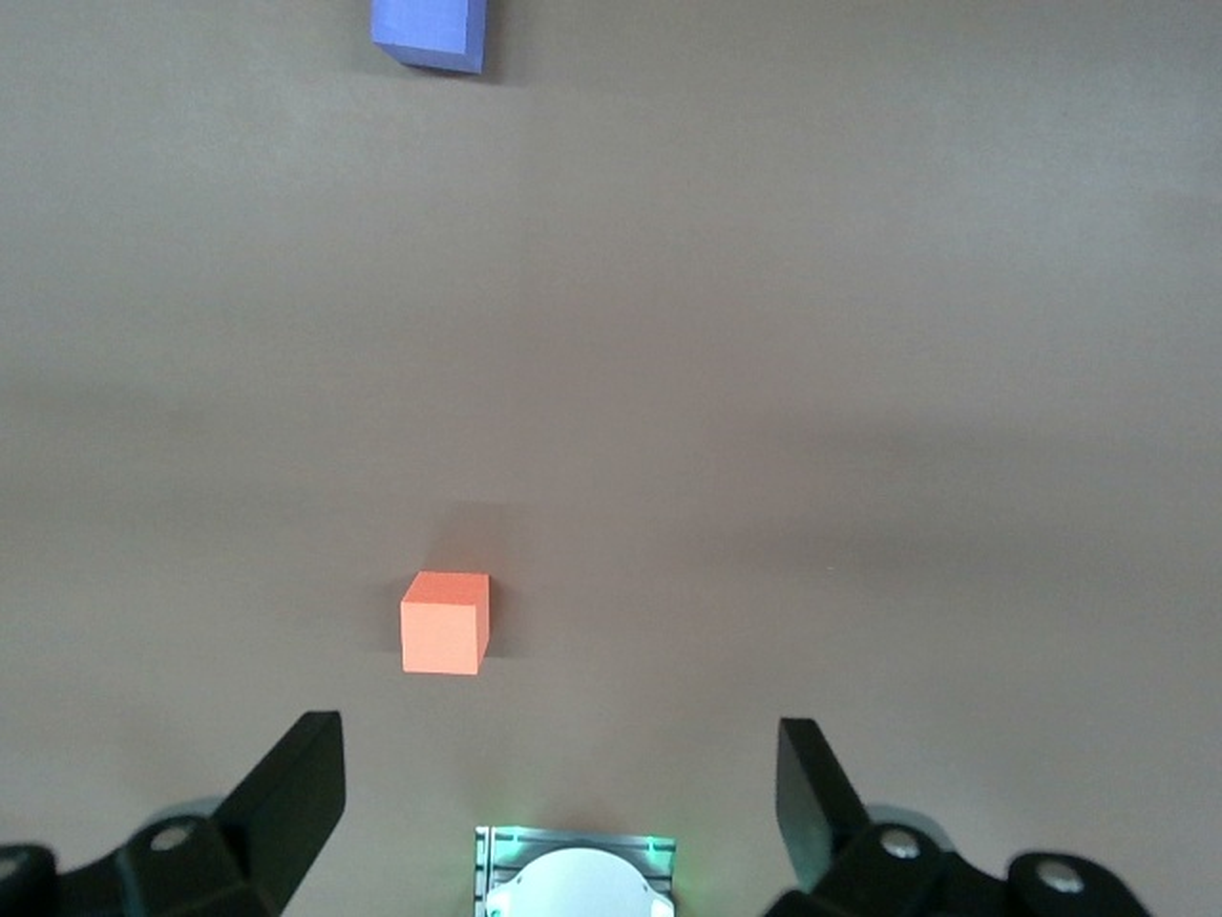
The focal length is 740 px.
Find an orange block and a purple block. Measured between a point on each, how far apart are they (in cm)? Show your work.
Orange block: at (443, 623), depth ≈ 58.8 cm
Purple block: at (432, 29), depth ≈ 46.0 cm
Offset in the image plane ≈ 40.1 cm
Depth offset = 58.8 - 46.0 = 12.8 cm
Total distance = √(offset in the image plane² + depth offset²) = √(40.1² + 12.8²) = 42.1 cm
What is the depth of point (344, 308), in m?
0.569
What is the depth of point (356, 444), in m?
0.602
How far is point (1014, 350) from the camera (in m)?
0.580
